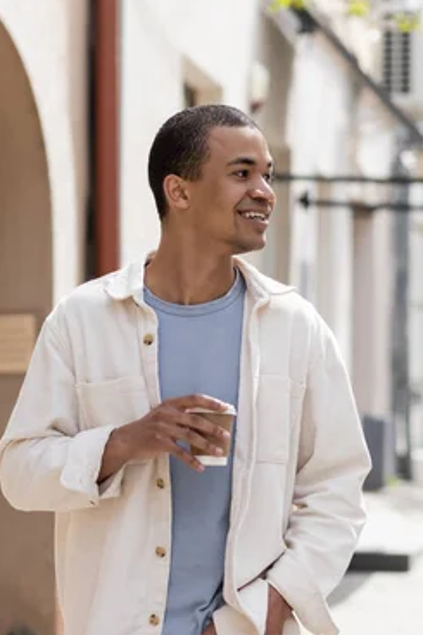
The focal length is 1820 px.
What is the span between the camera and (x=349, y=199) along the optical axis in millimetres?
16237

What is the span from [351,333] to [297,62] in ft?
17.1

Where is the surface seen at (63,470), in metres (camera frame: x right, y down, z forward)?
(-0.26, 0.27, 3.15)

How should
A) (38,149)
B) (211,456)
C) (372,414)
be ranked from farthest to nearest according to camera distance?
1. (372,414)
2. (38,149)
3. (211,456)

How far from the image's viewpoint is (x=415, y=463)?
63.1 feet

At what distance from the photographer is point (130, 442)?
3.10 metres

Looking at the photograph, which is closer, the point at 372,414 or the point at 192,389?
the point at 192,389

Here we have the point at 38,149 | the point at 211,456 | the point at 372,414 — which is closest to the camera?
the point at 211,456

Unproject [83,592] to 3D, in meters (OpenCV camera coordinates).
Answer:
(-0.23, 0.50, 3.27)

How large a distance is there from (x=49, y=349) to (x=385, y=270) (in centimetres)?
1537

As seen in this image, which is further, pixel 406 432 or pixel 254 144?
pixel 406 432

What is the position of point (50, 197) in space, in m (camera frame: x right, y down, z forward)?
(-0.64, -0.48, 7.25)

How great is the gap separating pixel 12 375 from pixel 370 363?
10.7 meters

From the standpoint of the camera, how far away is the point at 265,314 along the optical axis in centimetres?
336

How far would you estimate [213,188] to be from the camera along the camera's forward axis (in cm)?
328

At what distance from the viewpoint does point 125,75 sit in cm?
803

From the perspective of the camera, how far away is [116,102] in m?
7.76

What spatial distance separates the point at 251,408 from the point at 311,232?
1105 cm

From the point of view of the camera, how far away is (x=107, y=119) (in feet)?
25.3

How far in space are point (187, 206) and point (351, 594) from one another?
744cm

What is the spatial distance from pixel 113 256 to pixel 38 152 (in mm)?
647

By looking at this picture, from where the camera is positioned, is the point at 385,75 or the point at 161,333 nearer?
the point at 161,333

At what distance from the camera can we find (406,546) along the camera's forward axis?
1164cm
